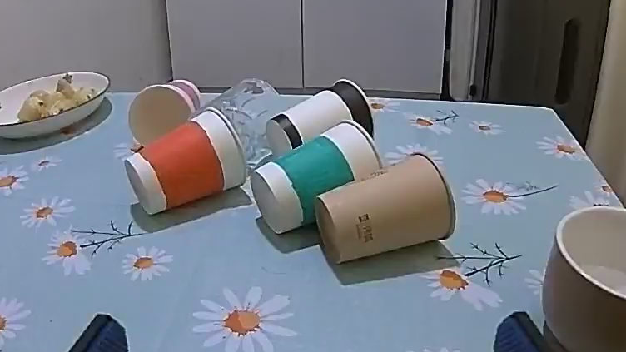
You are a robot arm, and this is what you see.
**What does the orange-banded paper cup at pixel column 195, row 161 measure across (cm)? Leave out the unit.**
6.4

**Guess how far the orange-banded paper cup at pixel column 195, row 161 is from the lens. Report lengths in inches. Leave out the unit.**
16.7

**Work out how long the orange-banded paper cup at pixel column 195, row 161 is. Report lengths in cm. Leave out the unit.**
9.9

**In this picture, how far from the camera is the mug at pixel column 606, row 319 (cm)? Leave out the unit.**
23.8

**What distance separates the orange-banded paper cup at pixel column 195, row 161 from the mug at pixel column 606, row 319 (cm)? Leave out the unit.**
33.1

